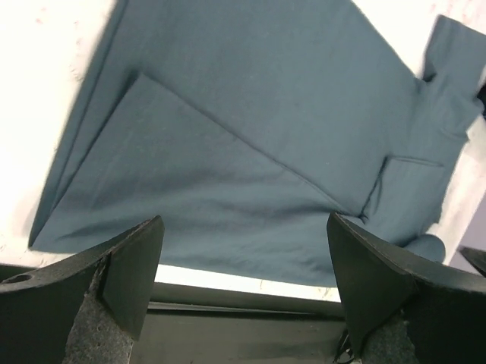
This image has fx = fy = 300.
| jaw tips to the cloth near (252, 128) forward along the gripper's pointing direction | 157 mm |
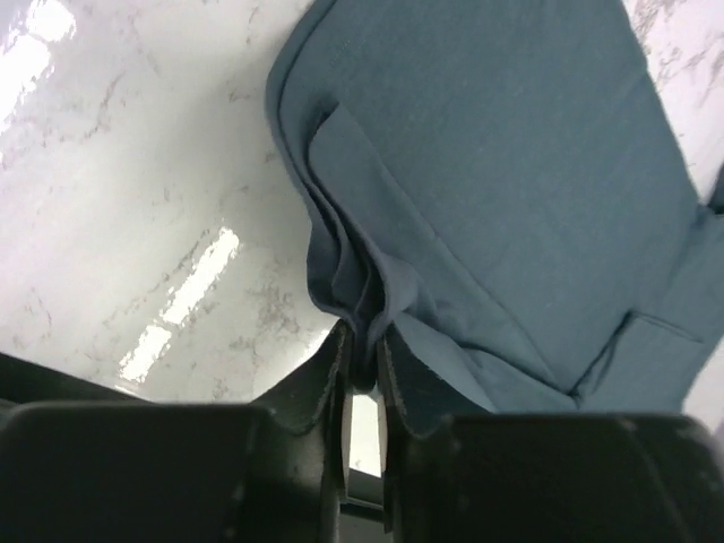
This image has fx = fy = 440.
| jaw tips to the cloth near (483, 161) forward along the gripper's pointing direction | 149 mm |
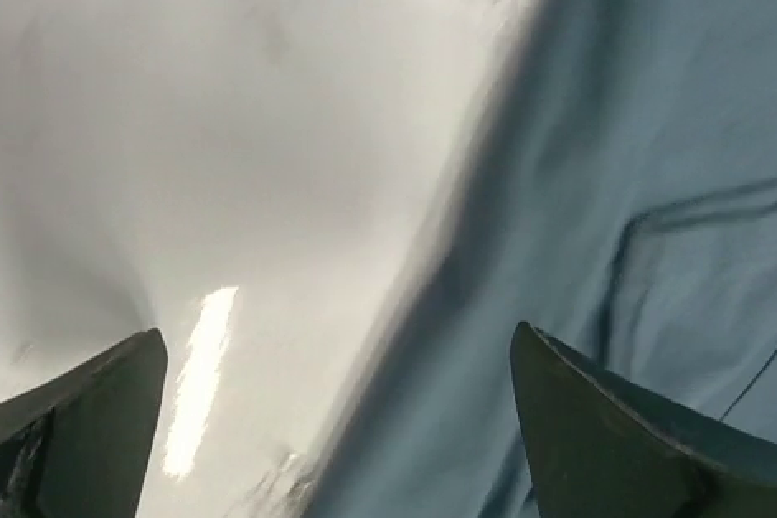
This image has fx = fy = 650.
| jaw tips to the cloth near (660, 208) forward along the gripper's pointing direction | 59 mm |
